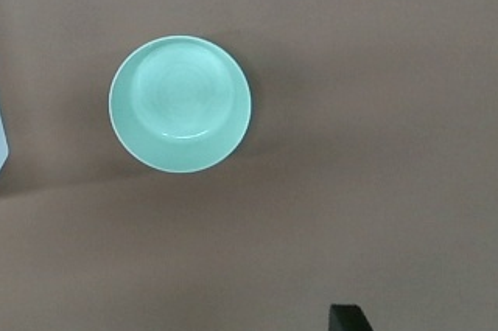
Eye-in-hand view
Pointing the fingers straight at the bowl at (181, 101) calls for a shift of 0.0 cm right and 1.4 cm up.
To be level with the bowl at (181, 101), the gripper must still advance 38.7 cm.
